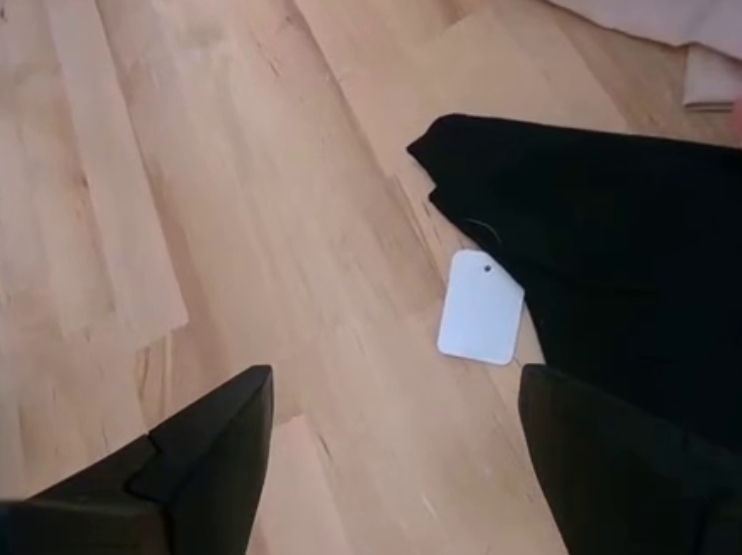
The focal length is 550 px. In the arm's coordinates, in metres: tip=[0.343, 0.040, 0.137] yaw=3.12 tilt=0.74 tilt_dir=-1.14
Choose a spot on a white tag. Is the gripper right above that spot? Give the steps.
White tag: at (482, 306)
Where the gripper would land: (505, 427)
Gap right in the picture ~ -0.006 m
Gap up in the picture ~ 0.056 m
Picture right, in the arm's axes = (cos(yaw), sin(yaw)) = (cos(3.12), sin(3.12)) = (-1.000, 0.022)
Picture up, in the arm's axes = (-sin(yaw), cos(yaw)) = (-0.022, -1.000)
Move = gap right * picture right + gap up * picture up = -0.006 * (-1.000, 0.022) + 0.056 * (-0.022, -1.000) = (0.005, -0.056) m
Target = tip + move = (0.343, 0.040) + (0.005, -0.056) = (0.348, -0.016) m
Distance to move = sqrt(0.005**2 + (-0.056)**2) = 0.056 m
Lined up (within 0.02 m)? 0.056 >= 0.02, so no
